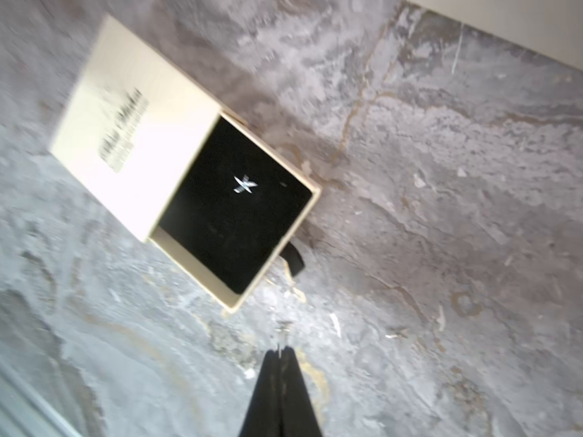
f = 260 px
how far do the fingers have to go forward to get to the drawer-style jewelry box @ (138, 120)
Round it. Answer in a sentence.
Only counting the approach direction, the drawer-style jewelry box @ (138, 120) is forward of the fingertip plane by 8 cm.
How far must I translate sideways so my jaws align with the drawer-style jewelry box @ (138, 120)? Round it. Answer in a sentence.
Measured left/right from the fingertips, the drawer-style jewelry box @ (138, 120) sits 7 cm to the left.
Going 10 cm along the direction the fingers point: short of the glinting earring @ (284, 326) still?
No
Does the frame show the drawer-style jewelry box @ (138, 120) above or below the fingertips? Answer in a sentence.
In the frame, the drawer-style jewelry box @ (138, 120) is above the fingertips.
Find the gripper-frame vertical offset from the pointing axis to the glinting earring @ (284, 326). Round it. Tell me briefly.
The gripper should go 4 cm down.
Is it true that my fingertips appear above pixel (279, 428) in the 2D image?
Yes.
